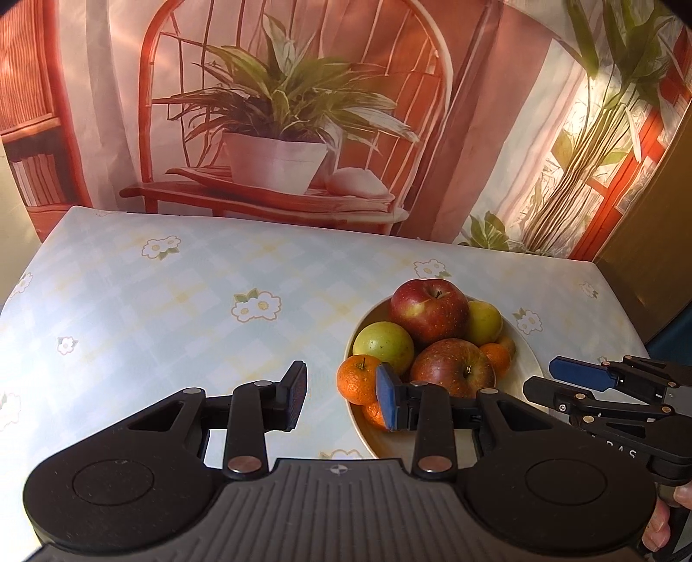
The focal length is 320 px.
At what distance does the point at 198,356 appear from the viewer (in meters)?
0.25

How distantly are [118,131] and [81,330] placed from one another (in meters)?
0.30

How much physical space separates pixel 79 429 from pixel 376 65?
1.564ft

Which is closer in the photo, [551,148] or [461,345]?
[461,345]

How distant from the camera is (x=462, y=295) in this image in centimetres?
26.4

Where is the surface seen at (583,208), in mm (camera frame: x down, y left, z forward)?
(-164, -473, 482)

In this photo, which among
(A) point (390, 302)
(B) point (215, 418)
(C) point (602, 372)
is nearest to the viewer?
(B) point (215, 418)

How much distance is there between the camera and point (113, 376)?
217 millimetres

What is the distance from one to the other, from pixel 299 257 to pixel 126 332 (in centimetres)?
19.4

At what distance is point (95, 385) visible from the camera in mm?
207

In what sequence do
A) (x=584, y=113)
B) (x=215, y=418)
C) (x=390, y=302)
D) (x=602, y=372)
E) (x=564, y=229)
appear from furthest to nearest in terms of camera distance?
1. (x=564, y=229)
2. (x=584, y=113)
3. (x=390, y=302)
4. (x=602, y=372)
5. (x=215, y=418)

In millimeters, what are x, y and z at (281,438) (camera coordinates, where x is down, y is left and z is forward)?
(108, 43, 220)

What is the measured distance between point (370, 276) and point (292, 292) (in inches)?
3.43

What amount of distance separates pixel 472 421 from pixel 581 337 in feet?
1.25

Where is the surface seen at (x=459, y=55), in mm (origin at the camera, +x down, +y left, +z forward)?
(-290, -146, 298)

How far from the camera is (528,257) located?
1.475 feet

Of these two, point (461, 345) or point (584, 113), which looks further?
point (584, 113)

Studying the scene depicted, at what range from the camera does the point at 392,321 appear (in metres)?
0.27

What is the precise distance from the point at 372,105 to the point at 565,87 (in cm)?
30.1

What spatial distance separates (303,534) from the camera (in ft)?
0.14

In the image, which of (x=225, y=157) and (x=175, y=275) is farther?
(x=225, y=157)

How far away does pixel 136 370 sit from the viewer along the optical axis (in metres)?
0.23

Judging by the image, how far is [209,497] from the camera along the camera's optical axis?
0.05m
